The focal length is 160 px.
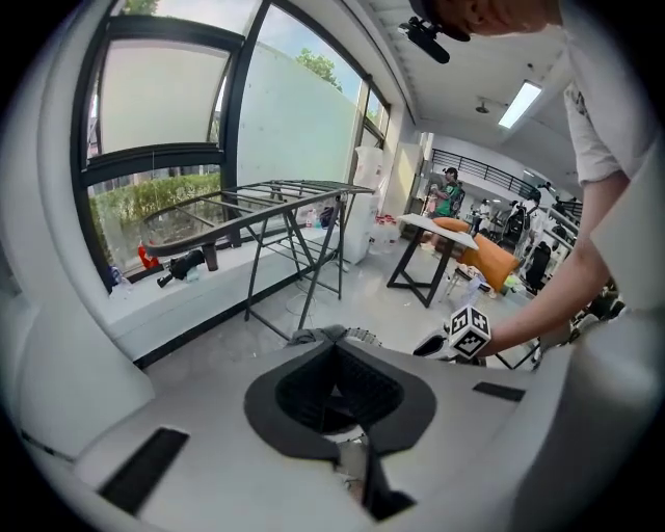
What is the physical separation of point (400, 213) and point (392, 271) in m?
1.38

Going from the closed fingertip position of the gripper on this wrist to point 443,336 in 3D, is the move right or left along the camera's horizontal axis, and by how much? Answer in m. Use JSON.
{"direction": "right", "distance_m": 0.266}

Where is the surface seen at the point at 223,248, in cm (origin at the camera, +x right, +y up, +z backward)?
(-82.3, 13.4, -106.4)

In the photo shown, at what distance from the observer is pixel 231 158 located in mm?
790

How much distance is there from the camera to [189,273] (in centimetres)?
73.2

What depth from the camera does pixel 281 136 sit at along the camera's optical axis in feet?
3.49

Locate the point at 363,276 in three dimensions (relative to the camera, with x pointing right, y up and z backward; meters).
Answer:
(0.346, -0.117, -1.720)

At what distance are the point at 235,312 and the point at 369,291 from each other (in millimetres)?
1190

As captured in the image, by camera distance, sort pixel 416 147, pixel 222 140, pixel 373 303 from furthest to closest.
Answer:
pixel 416 147
pixel 373 303
pixel 222 140

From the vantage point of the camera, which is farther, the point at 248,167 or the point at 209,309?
the point at 248,167

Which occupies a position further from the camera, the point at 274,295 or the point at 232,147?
the point at 274,295

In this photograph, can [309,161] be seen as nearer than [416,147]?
Yes

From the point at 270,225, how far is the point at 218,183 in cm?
62.1

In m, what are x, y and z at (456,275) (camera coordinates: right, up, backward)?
(1.233, -0.094, -1.319)

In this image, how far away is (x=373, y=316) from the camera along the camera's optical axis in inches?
49.12

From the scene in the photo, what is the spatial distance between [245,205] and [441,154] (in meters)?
7.68

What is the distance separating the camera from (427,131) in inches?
105.94

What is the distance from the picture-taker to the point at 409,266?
2106mm

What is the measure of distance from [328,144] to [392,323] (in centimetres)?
194.6

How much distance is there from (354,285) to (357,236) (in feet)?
1.80

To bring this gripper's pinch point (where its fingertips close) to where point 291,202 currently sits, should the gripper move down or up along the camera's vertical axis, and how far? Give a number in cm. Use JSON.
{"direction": "up", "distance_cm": 23.3}

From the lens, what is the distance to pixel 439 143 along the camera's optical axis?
4.76m

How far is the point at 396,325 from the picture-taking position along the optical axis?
3.909ft

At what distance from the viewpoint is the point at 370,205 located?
1.55 m

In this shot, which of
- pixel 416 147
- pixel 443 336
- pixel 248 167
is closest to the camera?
pixel 443 336

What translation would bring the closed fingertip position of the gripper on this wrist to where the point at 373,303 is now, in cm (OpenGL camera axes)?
(36.8, -28.7, -126.5)

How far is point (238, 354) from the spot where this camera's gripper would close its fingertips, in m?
1.02
